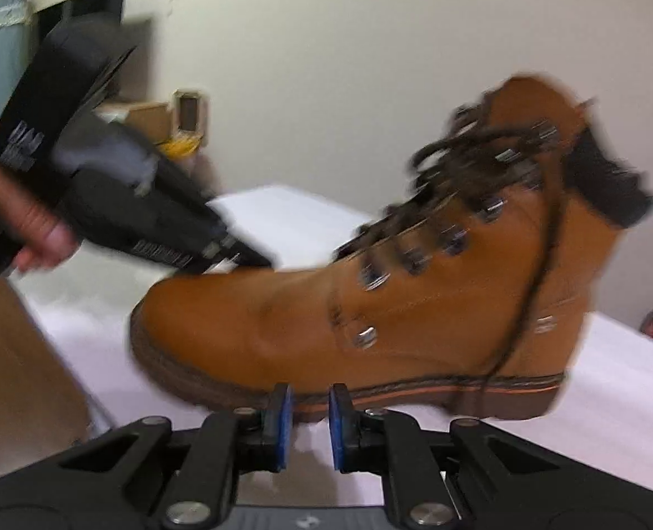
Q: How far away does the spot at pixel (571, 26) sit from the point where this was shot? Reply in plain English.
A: The spot at pixel (571, 26) appears at a camera distance of 1.32 meters.
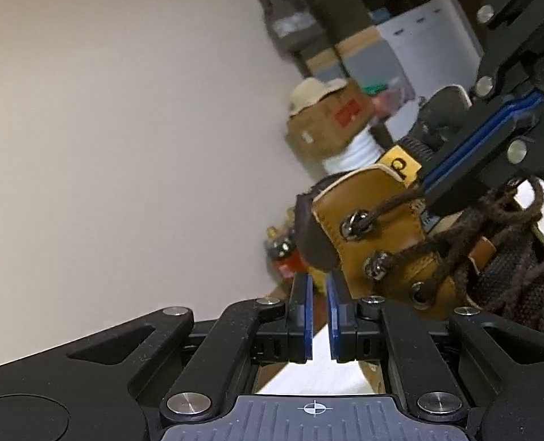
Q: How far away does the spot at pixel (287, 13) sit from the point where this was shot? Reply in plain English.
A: The spot at pixel (287, 13) appears at a camera distance of 2.27 meters.
